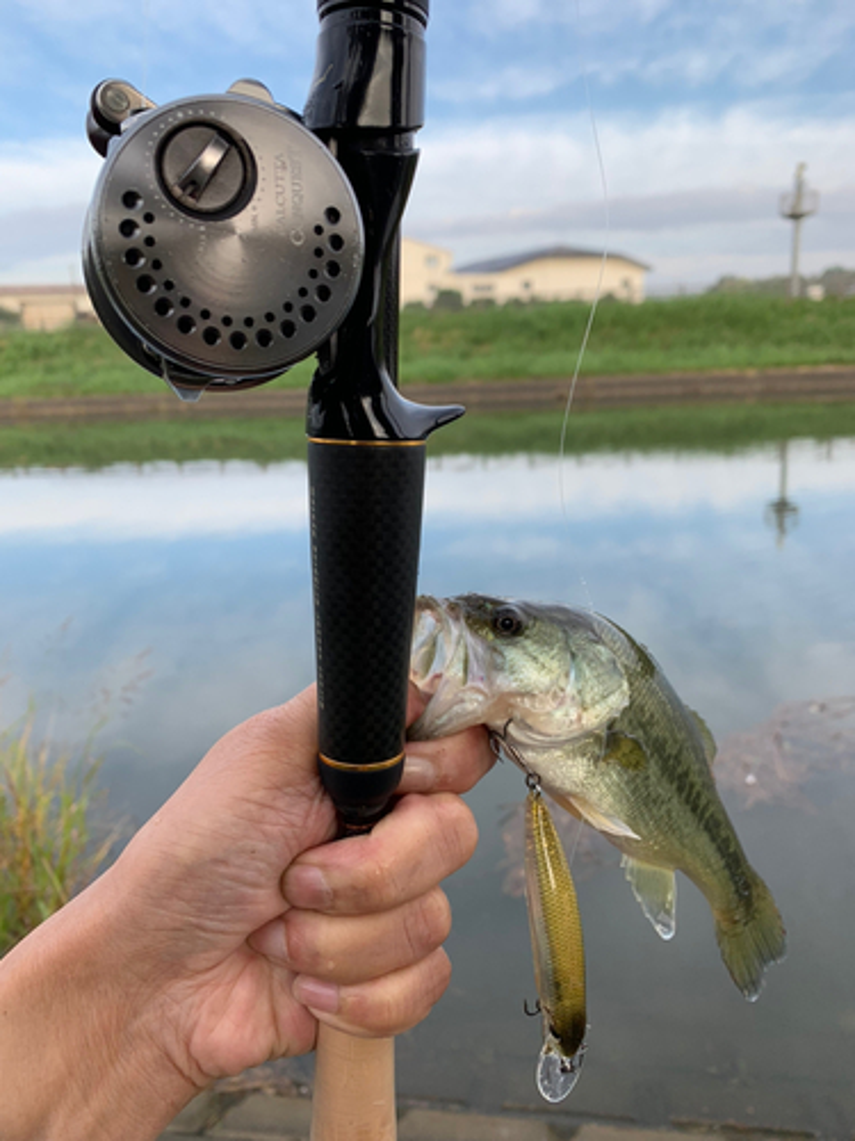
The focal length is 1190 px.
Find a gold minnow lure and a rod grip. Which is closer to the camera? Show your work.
Gold minnow lure: at (555, 950), depth ~ 38.3 cm
Rod grip: at (363, 610), depth ~ 33.2 cm
Compare the depths: 33.2 < 38.3
Closer to the camera: rod grip
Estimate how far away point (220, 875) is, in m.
0.390
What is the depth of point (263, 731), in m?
0.394
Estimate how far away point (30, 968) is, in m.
0.405
